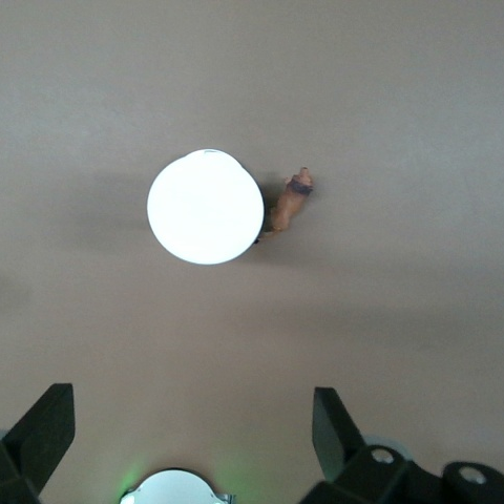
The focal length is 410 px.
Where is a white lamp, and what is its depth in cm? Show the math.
Pixel: (206, 202)
Edge pixels: (165, 168), (246, 249)
Apparent span = sqrt((246 - 165)^2 + (249 - 168)^2) = 115 px
Real span ≈ 11.6 cm
Depth = focal length * real span / apparent span = 410 * 11.6 / 115 = 41.4 cm
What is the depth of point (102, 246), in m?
0.632
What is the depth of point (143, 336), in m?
0.658
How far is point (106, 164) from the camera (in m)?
0.610
